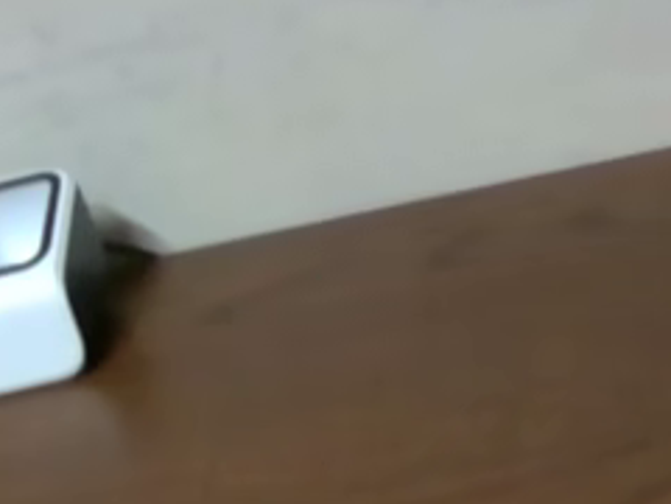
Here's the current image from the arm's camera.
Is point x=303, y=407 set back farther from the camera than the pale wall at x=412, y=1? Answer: Nope.
